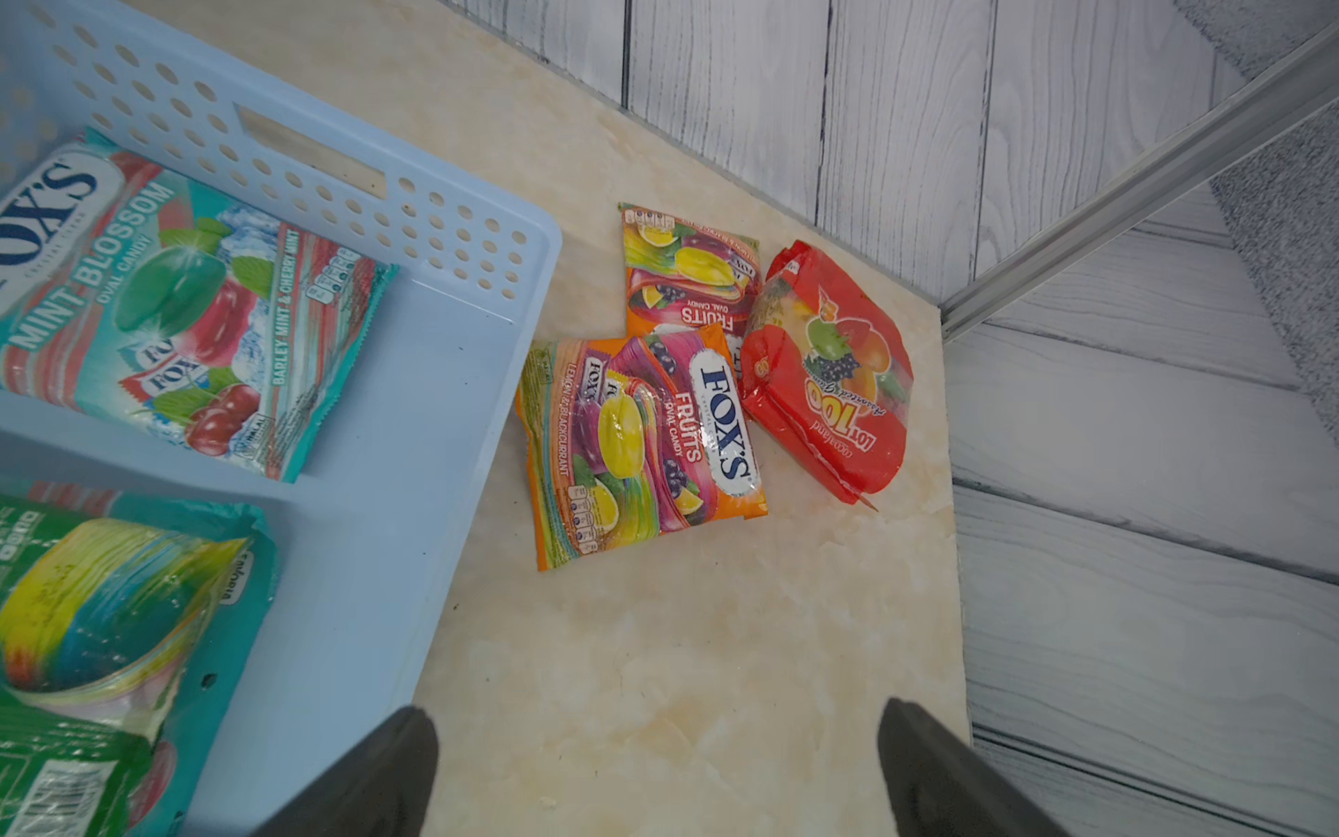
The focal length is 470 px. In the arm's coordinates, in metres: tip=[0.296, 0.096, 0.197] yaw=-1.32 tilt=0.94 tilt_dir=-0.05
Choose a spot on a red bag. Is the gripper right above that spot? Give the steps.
Red bag: pixel (832, 368)
Going straight down, the gripper lands at: (532, 684)
Gap right in the image: about 0.180 m
Gap up in the image: about 0.193 m
Image right, in the arm's axes = (cos(yaw), sin(yaw)) = (cos(-1.32), sin(-1.32)) = (0.248, -0.969)
Image up, in the arm's axes = (-sin(yaw), cos(yaw)) = (0.969, 0.248)
Move = gap right * image right + gap up * image up = 0.180 * (0.248, -0.969) + 0.193 * (0.969, 0.248) = (0.232, -0.127) m
Goal = tip + move = (0.296, 0.096) + (0.232, -0.127) = (0.528, -0.031) m
Distance to move = sqrt(0.232^2 + (-0.127)^2) = 0.264 m
Lined up (within 0.02 m)? 0.264 >= 0.02, so no
